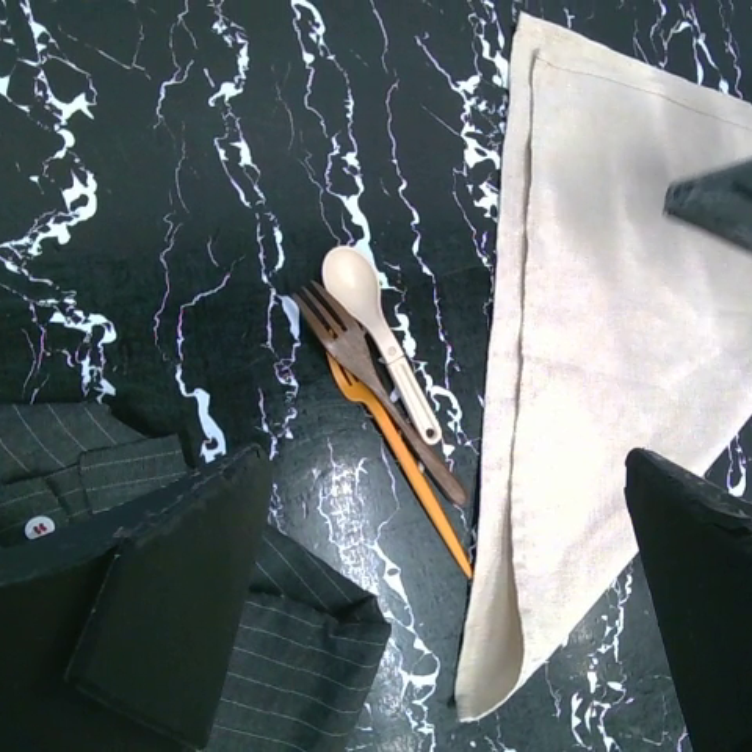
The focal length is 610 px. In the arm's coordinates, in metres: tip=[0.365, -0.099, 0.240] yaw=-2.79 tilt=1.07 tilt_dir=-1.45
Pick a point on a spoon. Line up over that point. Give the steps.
Spoon: pixel (348, 273)
Where the gripper would land: (301, 469)
Gap right in the picture ≈ 0.018 m
Gap up in the picture ≈ 0.117 m
Picture right, in the arm's axes = (cos(yaw), sin(yaw)) = (cos(-2.79), sin(-2.79)) = (-0.939, -0.344)
Picture up, in the arm's axes = (-sin(yaw), cos(yaw)) = (0.344, -0.939)
Move = gap right × picture right + gap up × picture up = 0.018 × (-0.939, -0.344) + 0.117 × (0.344, -0.939) = (0.023, -0.116) m
New position = tip + move = (0.365, -0.099) + (0.023, -0.116) = (0.388, -0.215) m
Distance to move = √(0.023² + (-0.116)²) = 0.118 m
Lined up before the move (within 0.02 m)? 0.118 ≥ 0.02, so no
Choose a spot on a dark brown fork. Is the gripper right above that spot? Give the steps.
Dark brown fork: pixel (337, 329)
Where the gripper would land: (301, 469)
Gap right in the picture ≈ 0.013 m
Gap up in the picture ≈ 0.080 m
Picture right, in the arm's axes = (cos(yaw), sin(yaw)) = (cos(-2.79), sin(-2.79)) = (-0.939, -0.344)
Picture up, in the arm's axes = (-sin(yaw), cos(yaw)) = (0.344, -0.939)
Move = gap right × picture right + gap up × picture up = 0.013 × (-0.939, -0.344) + 0.080 × (0.344, -0.939) = (0.015, -0.080) m
New position = tip + move = (0.365, -0.099) + (0.015, -0.080) = (0.380, -0.179) m
Distance to move = √(0.015² + (-0.080)²) = 0.081 m
Lined up (within 0.02 m)? 0.081 ≥ 0.02, so no
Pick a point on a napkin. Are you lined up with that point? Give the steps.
Napkin: pixel (643, 332)
Where the gripper would land: (301, 469)
Gap right in the picture ≈ 0.246 m
Gap up in the picture ≈ 0.106 m
Picture right, in the arm's axes = (cos(yaw), sin(yaw)) = (cos(-2.79), sin(-2.79)) = (-0.939, -0.344)
Picture up, in the arm's axes = (-sin(yaw), cos(yaw)) = (0.344, -0.939)
Move = gap right × picture right + gap up × picture up = 0.246 × (-0.939, -0.344) + 0.106 × (0.344, -0.939) = (-0.195, -0.184) m
New position = tip + move = (0.365, -0.099) + (-0.195, -0.184) = (0.170, -0.283) m
Distance to move = √((-0.195)² + (-0.184)²) = 0.268 m
Lined up (within 0.02 m)? 0.268 ≥ 0.02, so no
